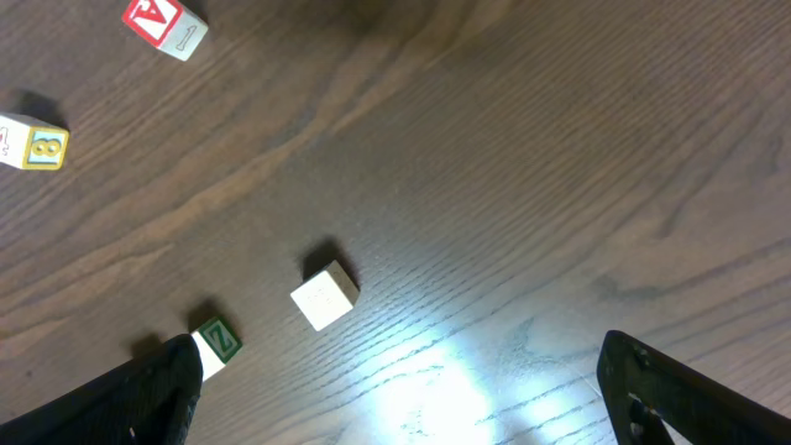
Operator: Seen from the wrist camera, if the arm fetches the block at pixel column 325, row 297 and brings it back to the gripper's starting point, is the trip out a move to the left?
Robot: yes
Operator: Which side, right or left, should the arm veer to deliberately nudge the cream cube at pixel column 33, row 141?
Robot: left
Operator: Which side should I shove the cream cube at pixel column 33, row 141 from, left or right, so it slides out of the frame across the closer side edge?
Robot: right
